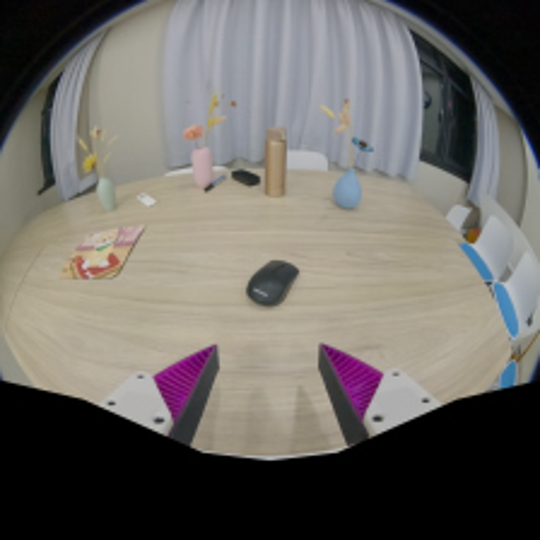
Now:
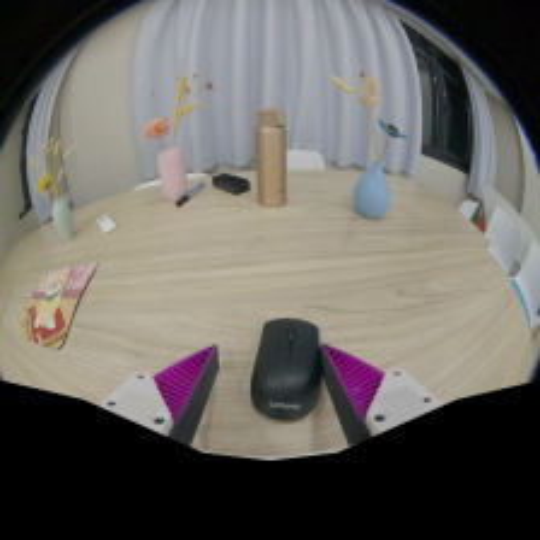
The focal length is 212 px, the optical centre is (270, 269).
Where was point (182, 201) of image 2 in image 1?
[208, 188]
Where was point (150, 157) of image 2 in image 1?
[177, 148]
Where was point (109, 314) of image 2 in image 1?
[160, 253]
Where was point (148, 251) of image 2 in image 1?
[186, 219]
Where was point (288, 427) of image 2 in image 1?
[264, 307]
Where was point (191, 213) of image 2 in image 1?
[215, 197]
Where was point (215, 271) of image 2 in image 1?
[232, 232]
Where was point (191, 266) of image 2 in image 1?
[217, 228]
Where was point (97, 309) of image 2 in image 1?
[149, 251]
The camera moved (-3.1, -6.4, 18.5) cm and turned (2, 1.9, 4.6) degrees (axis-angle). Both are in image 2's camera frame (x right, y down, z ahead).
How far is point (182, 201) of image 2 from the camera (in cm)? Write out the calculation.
Same point in image 1: (208, 188)
Lens distortion: too large to triangulate
Depth by eye ≈ 47.5 cm
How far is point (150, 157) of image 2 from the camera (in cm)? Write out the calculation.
Same point in image 1: (177, 148)
Lens distortion: too large to triangulate
Depth by eye ≈ 86.0 cm
